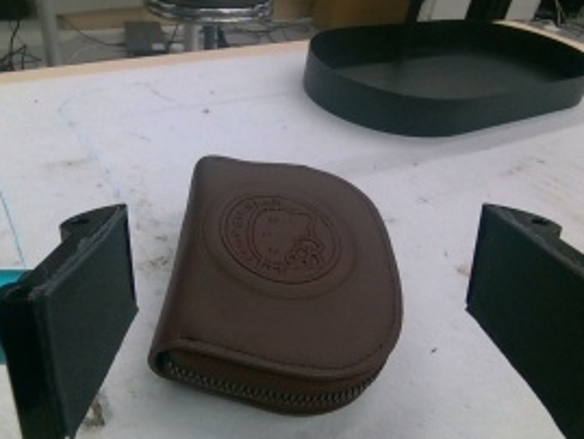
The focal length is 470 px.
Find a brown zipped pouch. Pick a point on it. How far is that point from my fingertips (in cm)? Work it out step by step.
Where the fingertips would meet: at (300, 259), depth ~ 11.4 cm
Brown zipped pouch: at (285, 283), depth ~ 16.9 cm
Ahead = object depth - fingertip depth = 16.9 - 11.4 = 5.5 cm
Right of the fingertips ~ -0.1 cm
Down from the fingertips ~ 1.2 cm
Distance = sqrt(ahead**2 + right**2 + down**2) = sqrt(5.5**2 + (-0.1)**2 + 1.2**2) = 5.6 cm
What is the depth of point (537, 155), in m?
0.34
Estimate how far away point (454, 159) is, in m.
0.32
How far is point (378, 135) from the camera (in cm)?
33.6
